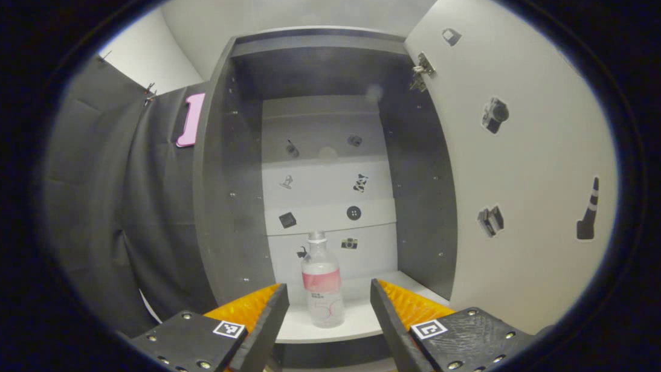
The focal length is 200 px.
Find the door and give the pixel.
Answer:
(524, 166)

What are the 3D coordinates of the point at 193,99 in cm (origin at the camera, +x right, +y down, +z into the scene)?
(-76.2, -54.7, 77.2)

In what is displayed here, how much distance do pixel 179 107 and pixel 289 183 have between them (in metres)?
0.913

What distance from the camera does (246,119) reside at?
0.422m

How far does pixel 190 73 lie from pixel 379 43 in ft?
9.066

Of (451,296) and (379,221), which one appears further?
(379,221)

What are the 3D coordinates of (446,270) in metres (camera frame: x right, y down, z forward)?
(0.220, 0.180, 0.283)

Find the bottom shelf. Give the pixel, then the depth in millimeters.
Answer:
[361, 324], 265 millimeters

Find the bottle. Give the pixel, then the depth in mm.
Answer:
[322, 282], 271 mm

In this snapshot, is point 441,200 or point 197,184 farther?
point 441,200

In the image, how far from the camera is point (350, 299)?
374mm

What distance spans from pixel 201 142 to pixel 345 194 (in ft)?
1.329

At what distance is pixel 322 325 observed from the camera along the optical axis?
10.51 inches

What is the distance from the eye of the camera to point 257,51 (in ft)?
0.992

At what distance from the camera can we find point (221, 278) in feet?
0.703

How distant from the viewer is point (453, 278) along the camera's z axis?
25.8cm

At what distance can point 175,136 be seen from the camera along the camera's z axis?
702mm

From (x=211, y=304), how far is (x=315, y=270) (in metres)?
0.780

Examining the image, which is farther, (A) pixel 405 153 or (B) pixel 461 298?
(A) pixel 405 153

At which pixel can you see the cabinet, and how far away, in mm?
[234, 166], 344 mm

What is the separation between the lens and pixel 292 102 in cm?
58.3
